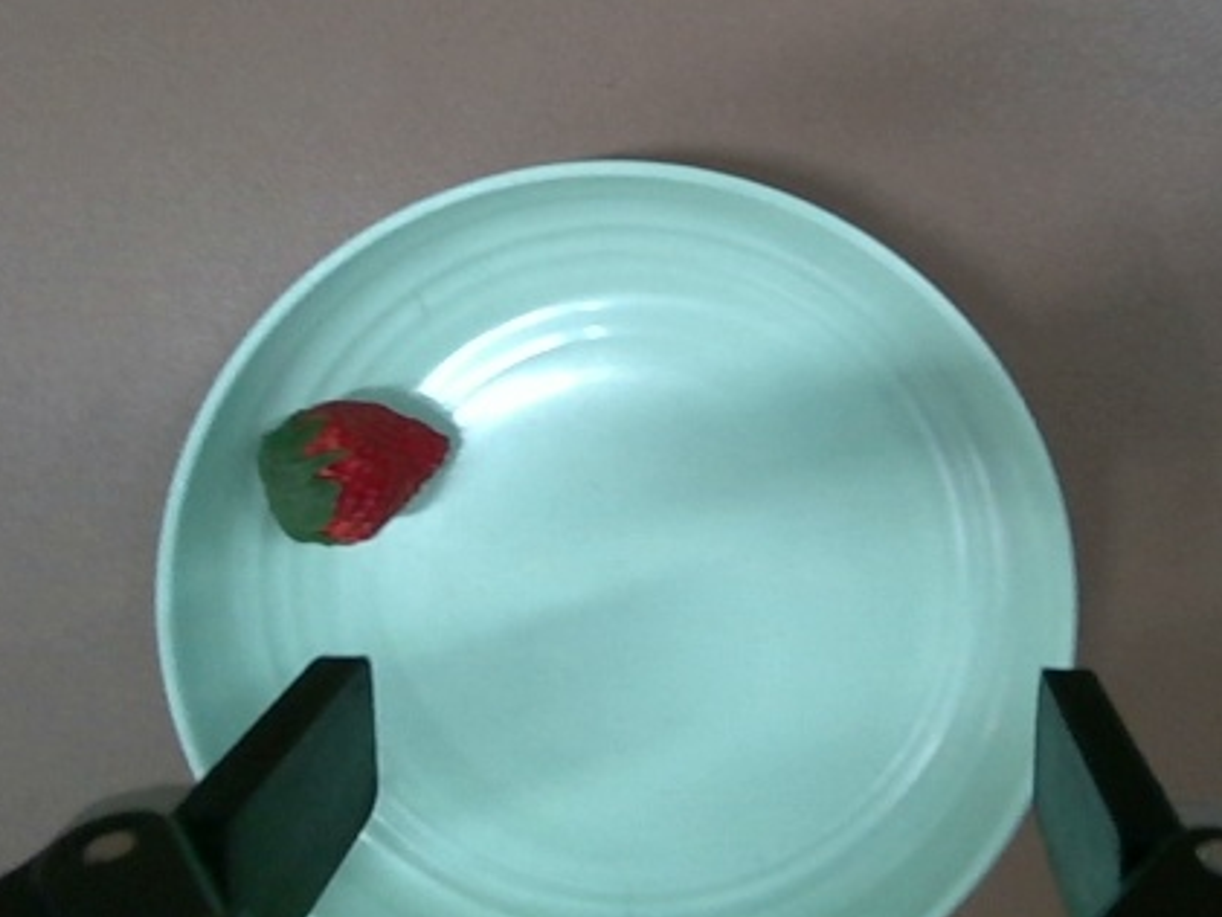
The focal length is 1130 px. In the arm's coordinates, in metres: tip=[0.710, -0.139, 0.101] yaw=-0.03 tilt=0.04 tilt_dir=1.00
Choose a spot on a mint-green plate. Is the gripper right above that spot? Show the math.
Mint-green plate: pixel (712, 468)
Going straight down, the gripper lands at: (726, 548)
Error right in the image ~ -0.004 m
Error up in the image ~ 0.019 m
Image right, in the arm's axes = (cos(yaw), sin(yaw)) = (cos(-0.03), sin(-0.03)) = (1.000, -0.030)
Image up, in the arm's axes = (-sin(yaw), cos(yaw)) = (0.030, 1.000)
Move = error right * image right + error up * image up = -0.004 * (1.000, -0.030) + 0.019 * (0.030, 1.000) = (-0.003, 0.019) m
New position = tip + move = (0.710, -0.139) + (-0.003, 0.019) = (0.707, -0.120) m
Distance to move = sqrt((-0.003)**2 + 0.019**2) = 0.019 m
Lined up (within 0.02 m)? 0.019 < 0.02, so yes
